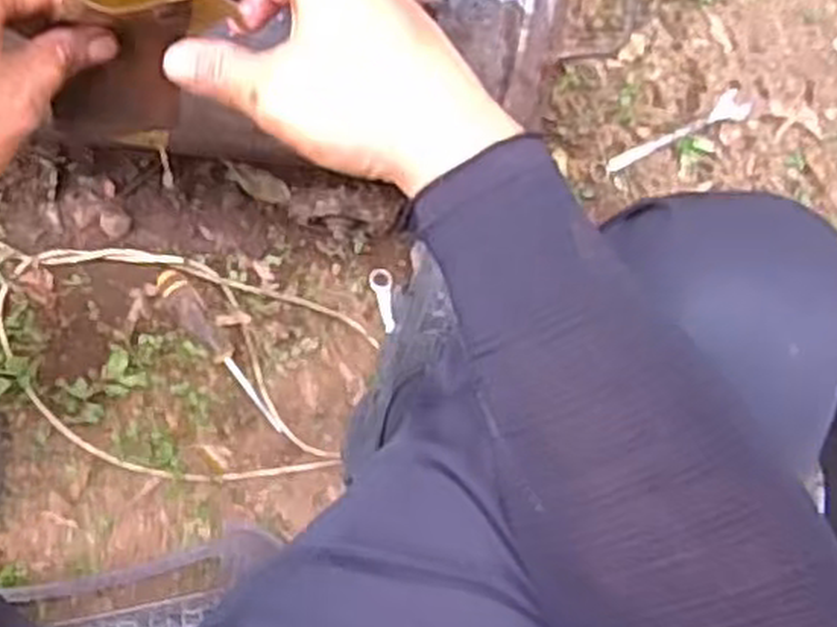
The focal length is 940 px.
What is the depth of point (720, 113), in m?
0.983
